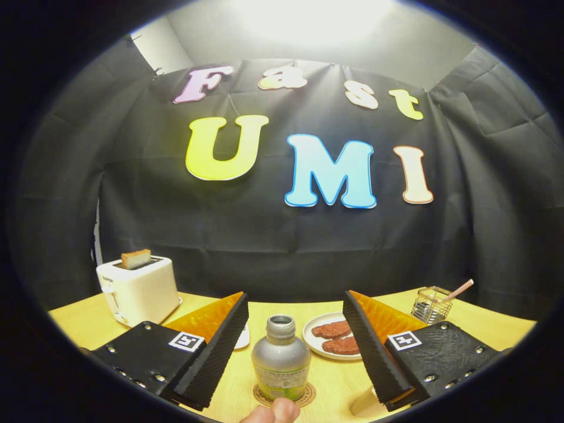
Q: How far away does point 173,118 sit from the point where this was shot?
(A) 39 inches
(B) 24 inches
(C) 15 inches
(D) 10 inches
A: B
Q: Looking at this photo, what's the depth of point 168,100?
(A) 15 inches
(B) 25 inches
A: B
Q: What's the distance from my viewpoint to point 219,267?
(A) 47 inches
(B) 23 inches
A: B
Q: Point 273,208 — depth?
(A) 24 inches
(B) 12 inches
(C) 6 inches
(D) 3 inches
A: A
Q: How far are point 173,118 and point 319,280 from each other?
(A) 16 inches
(B) 11 inches
(C) 24 inches
(D) 36 inches
A: D
Q: Distance, point 168,100 to point 362,222?
(A) 19 inches
(B) 191 inches
(C) 88 inches
(D) 41 inches
A: D
Q: Point 362,222 is how far from the camera?
(A) 12 inches
(B) 17 inches
(C) 34 inches
(D) 24 inches
A: D
